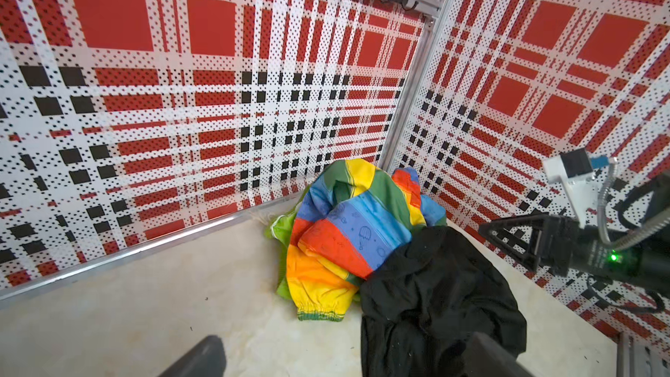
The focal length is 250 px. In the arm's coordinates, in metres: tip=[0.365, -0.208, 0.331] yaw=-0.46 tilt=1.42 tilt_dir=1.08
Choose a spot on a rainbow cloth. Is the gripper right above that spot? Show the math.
Rainbow cloth: pixel (349, 223)
Where the gripper would land: below the picture
Gap right in the picture ≈ 0.048 m
Gap up in the picture ≈ 0.288 m
Picture right, in the arm's axes = (cos(yaw), sin(yaw)) = (cos(-0.46), sin(-0.46)) = (0.896, -0.444)
Picture up, in the arm's axes = (-sin(yaw), cos(yaw)) = (0.444, 0.896)
Move = gap right × picture right + gap up × picture up = 0.048 × (0.896, -0.444) + 0.288 × (0.444, 0.896) = (0.171, 0.237) m
Target = tip + move = (0.365, -0.208) + (0.171, 0.237) = (0.536, 0.029) m
Distance to move = √(0.171² + 0.237²) = 0.292 m
Lined up (within 0.02 m)? 0.292 ≥ 0.02, so no
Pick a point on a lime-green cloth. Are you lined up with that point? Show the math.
Lime-green cloth: pixel (274, 229)
Where the gripper would land: below the picture
Gap right in the picture ≈ -0.086 m
Gap up in the picture ≈ 0.328 m
Picture right, in the arm's axes = (cos(yaw), sin(yaw)) = (cos(-0.46), sin(-0.46)) = (0.896, -0.444)
Picture up, in the arm's axes = (-sin(yaw), cos(yaw)) = (0.444, 0.896)
Move = gap right × picture right + gap up × picture up = -0.086 × (0.896, -0.444) + 0.328 × (0.444, 0.896) = (0.069, 0.332) m
Target = tip + move = (0.365, -0.208) + (0.069, 0.332) = (0.434, 0.124) m
Distance to move = √(0.069² + 0.332²) = 0.339 m
Lined up (within 0.02 m)? 0.339 ≥ 0.02, so no
